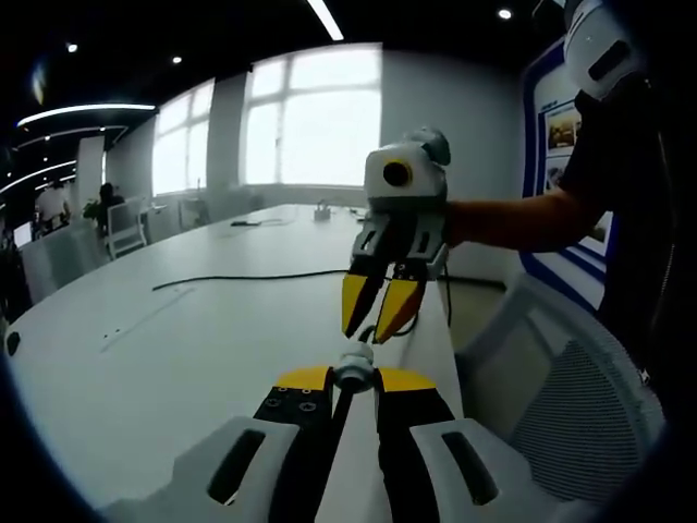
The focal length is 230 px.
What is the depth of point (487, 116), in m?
1.73
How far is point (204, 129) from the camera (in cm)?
250.1
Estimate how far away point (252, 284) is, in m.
0.51
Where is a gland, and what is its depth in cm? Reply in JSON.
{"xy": [354, 369], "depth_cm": 11.0}
